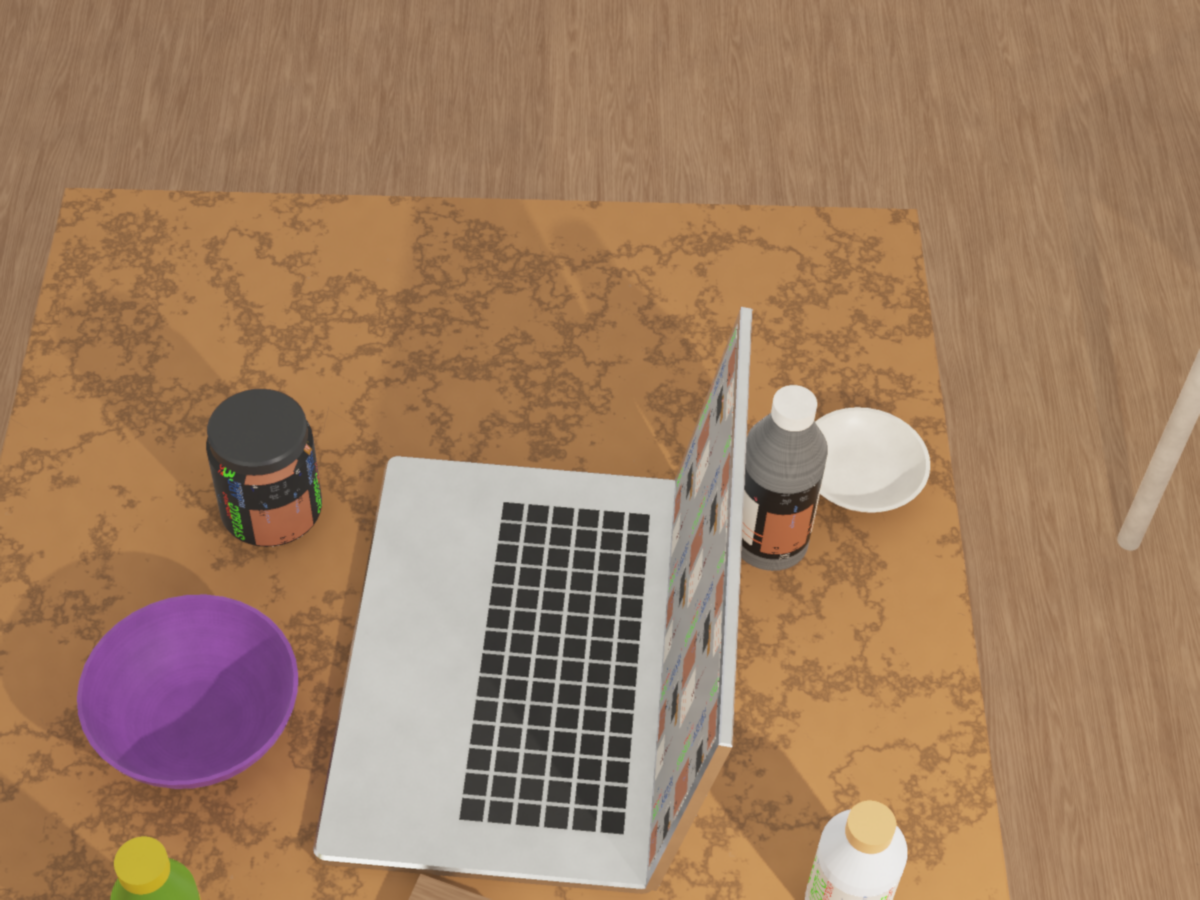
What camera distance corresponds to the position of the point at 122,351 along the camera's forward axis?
1535mm

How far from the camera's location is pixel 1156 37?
2920mm

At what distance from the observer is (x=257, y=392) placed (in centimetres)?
138.2

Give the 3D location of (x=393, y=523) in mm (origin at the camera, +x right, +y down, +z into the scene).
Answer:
(-154, 55, 1428)

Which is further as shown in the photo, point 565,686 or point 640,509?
point 640,509

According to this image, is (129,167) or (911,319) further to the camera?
(129,167)

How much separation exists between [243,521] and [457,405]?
20.7cm

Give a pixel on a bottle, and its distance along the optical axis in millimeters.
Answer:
[858, 856], 1182 millimeters

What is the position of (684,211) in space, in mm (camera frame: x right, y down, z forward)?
(73, -206, 1650)

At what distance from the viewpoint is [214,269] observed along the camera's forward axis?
62.67 inches

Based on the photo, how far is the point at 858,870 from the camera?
1185 mm

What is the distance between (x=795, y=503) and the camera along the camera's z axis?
136.1cm

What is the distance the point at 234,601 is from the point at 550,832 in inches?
10.80

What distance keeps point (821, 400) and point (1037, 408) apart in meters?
1.021

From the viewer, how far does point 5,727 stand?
4.358ft

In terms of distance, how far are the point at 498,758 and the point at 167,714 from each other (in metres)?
0.235

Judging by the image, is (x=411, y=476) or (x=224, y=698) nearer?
(x=224, y=698)

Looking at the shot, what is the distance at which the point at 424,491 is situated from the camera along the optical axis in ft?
4.747
